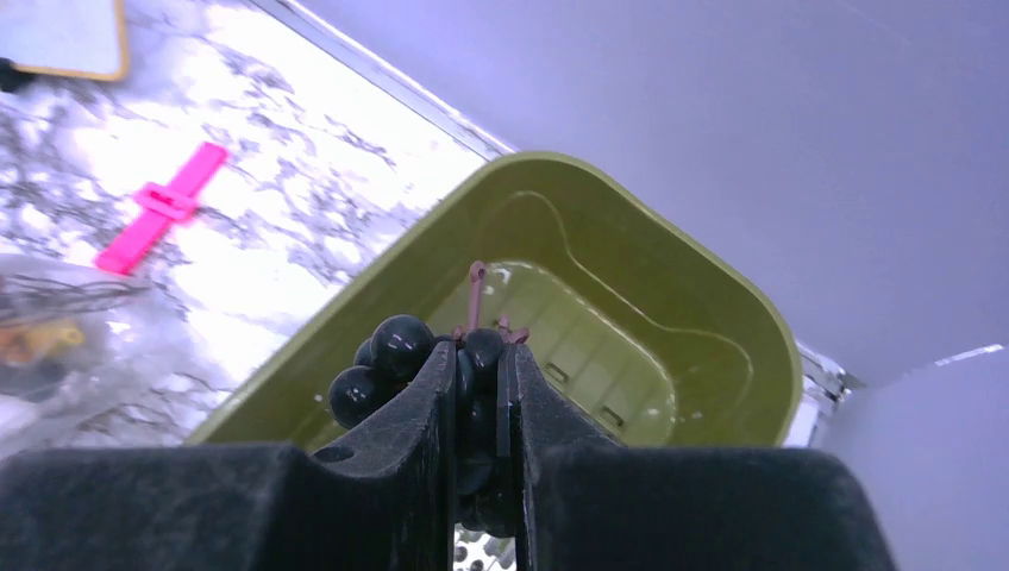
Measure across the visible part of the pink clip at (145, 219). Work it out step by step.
True span ~ 15.7 cm
Endpoints: (96, 265), (223, 148)
Span in the image = sqrt((223 - 96)**2 + (265 - 148)**2) = 173 px
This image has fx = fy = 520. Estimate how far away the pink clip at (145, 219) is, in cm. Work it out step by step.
Depth = focal length * true span / span in the image = 520 * 15.7 / 173 = 47.2 cm
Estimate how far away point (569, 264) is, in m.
0.487
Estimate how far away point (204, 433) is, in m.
0.267
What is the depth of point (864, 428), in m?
0.530
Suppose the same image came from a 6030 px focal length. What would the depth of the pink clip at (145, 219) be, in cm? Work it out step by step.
Depth = focal length * true span / span in the image = 6030 * 15.7 / 173 = 547.2 cm
